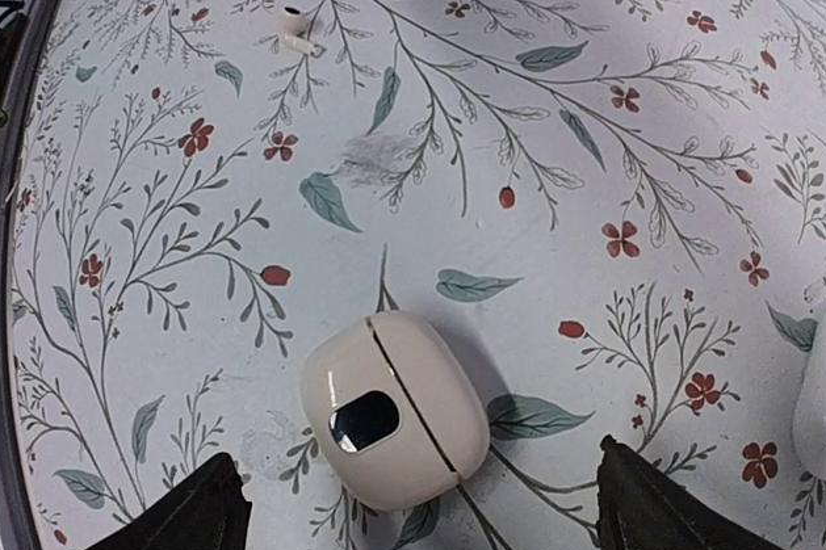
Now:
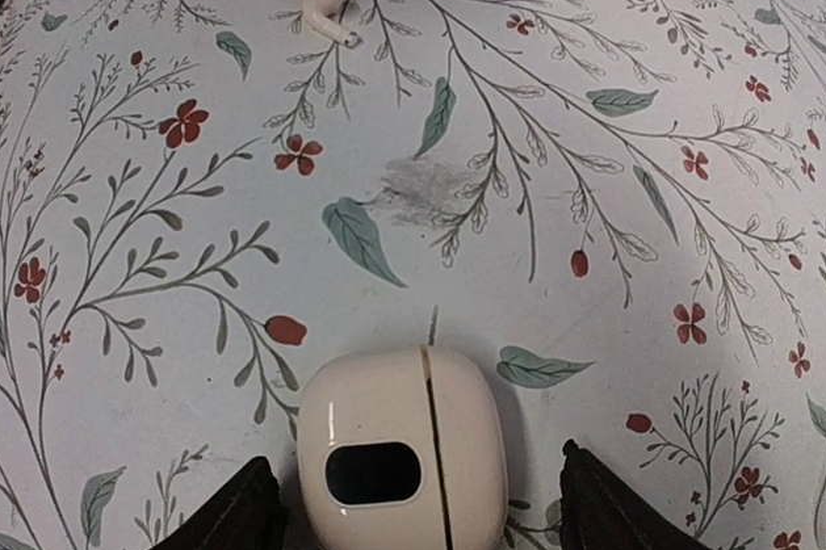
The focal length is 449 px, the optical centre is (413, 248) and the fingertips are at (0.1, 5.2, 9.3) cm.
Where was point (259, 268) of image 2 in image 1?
[255, 233]
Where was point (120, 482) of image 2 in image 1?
[160, 407]
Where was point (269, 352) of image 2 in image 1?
[264, 293]
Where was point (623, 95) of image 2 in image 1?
[551, 51]
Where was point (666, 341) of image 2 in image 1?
[595, 256]
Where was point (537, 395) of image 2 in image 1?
[472, 308]
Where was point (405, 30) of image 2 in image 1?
[359, 34]
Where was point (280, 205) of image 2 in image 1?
[269, 185]
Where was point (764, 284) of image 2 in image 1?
[706, 199]
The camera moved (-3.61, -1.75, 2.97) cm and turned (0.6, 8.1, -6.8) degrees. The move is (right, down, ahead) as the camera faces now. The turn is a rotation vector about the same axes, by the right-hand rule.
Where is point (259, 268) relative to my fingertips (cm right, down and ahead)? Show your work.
Same point in image 1: (255, 233)
Lens distortion: small
Corrected for the turn = (255, 233) rotated by (-0.6, -8.1, 6.8) degrees = (183, 213)
Disparity in x = 183 - 259 = -76 px
Pixels from centre = 183 - 413 = -230 px
Depth = (focal length * move right - pixels from centre * move ahead) / disparity = (449 * (-3.61) - (-230) * 2.97) / (-76) = (-1620.89 - (-683.1)) / (-76) = -937.79 / (-76) = 12.3 cm
Right of the camera ~ -4.4 cm
Down from the camera ~ 0.6 cm
Offset = (right, down, depth) - fingertips = (-4.4, 0.6, 12.3) - (0.1, 5.2, 9.3) = (-4.5, -4.6, 3.0) cm
If I closed now, would that point be between the fingertips? no
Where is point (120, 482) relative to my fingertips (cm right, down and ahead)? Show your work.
Same point in image 1: (160, 407)
Lens distortion: too large to triangulate
Depth by eye ~ 9.4 cm
Right of the camera ~ -8.1 cm
Down from the camera ~ 6.5 cm
Offset = (right, down, depth) - fingertips = (-8.1, 6.5, 9.4) - (0.1, 5.2, 9.3) = (-8.2, 1.3, 0.1) cm
If I closed now, would that point be between the fingertips? no
